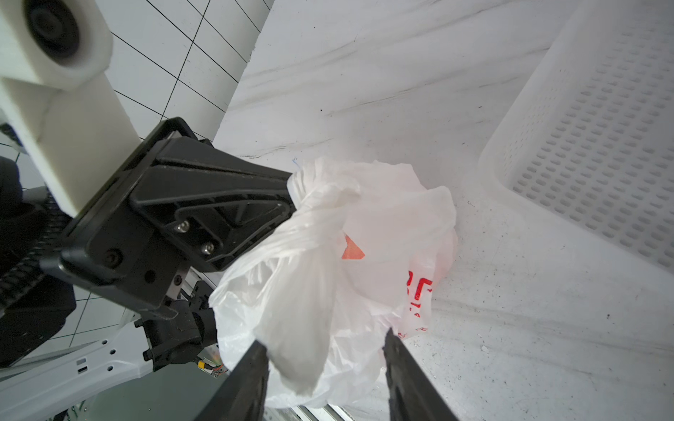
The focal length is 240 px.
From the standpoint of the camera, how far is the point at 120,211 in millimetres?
104

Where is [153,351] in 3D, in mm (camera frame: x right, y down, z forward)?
(-258, 185, 324)

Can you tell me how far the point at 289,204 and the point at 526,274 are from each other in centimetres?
32.5

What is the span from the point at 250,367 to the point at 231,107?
614 millimetres

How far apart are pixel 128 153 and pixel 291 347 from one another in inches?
5.26

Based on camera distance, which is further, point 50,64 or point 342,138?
point 342,138

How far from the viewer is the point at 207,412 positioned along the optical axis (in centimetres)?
5.8

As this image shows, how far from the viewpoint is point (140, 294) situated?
0.387 feet

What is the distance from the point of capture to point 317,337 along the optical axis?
90mm

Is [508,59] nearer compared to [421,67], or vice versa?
[508,59]

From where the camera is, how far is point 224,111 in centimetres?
61.7

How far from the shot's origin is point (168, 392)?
0.499 meters

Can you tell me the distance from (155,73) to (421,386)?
0.636 m

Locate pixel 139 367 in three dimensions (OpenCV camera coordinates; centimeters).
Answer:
(-26.9, 20.0, 31.3)

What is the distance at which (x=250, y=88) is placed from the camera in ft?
1.823

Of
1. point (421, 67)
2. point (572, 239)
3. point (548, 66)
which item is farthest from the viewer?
point (421, 67)

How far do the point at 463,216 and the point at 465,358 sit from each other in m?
0.172

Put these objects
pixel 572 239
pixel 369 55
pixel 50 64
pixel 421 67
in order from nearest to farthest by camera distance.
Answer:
pixel 50 64
pixel 572 239
pixel 421 67
pixel 369 55

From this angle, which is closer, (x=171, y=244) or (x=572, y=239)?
(x=171, y=244)

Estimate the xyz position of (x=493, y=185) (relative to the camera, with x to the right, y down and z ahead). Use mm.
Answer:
(156, -24, 249)

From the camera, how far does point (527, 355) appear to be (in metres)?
0.294

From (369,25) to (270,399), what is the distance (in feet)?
1.771

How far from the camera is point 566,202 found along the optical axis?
30.1 centimetres
